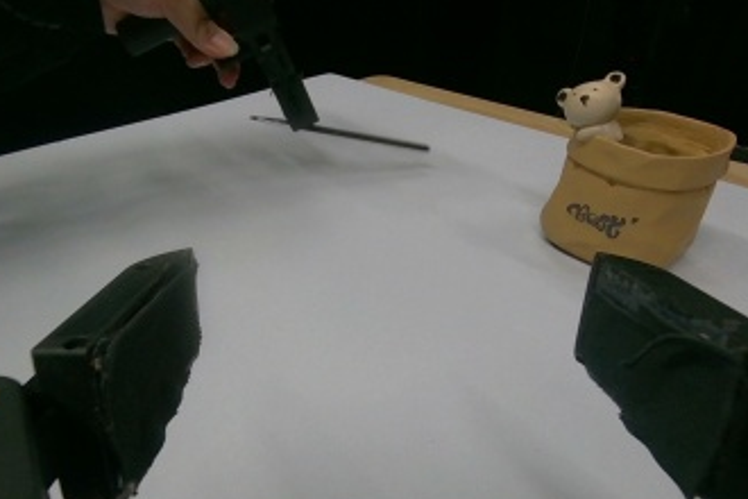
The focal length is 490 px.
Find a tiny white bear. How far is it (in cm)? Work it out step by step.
Location: (592, 103)
Opposite edges: (590, 82), (590, 137)
Size in the image = 137 - 82 = 55 px
Real size ≈ 2.8 cm
Distance = focal length × real size / size in the image = 490 × 2.8 / 55 = 24.9 cm
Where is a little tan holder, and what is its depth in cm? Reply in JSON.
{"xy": [629, 200], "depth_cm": 26.0}
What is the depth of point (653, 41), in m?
1.392
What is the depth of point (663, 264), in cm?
27.5
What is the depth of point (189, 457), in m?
0.209
